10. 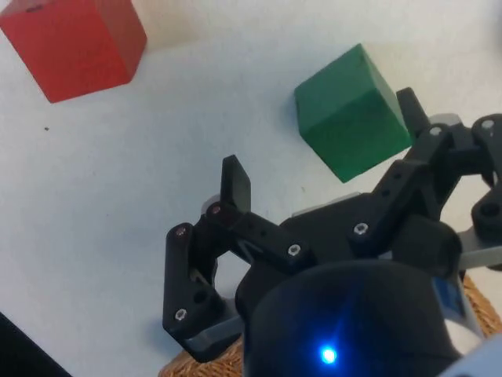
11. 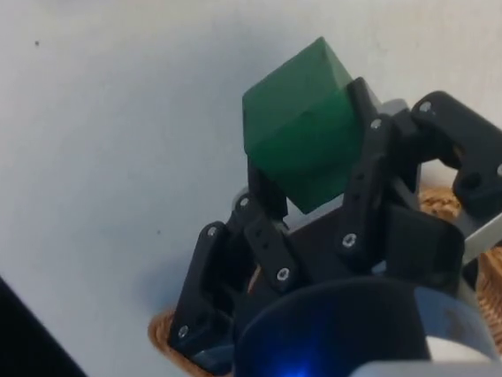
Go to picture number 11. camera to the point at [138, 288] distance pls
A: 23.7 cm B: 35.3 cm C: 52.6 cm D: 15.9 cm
C
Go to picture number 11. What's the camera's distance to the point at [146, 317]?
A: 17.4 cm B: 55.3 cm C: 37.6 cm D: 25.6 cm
B
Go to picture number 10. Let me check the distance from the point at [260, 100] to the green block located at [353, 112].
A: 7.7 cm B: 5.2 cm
A
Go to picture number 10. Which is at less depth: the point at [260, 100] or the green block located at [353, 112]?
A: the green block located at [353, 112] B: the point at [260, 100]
A
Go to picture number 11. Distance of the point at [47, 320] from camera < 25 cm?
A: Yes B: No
B
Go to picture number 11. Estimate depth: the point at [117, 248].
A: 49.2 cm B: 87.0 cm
A
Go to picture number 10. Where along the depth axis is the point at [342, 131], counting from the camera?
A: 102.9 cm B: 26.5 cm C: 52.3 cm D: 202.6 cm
B
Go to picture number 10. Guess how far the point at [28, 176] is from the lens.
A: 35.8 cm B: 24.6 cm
A
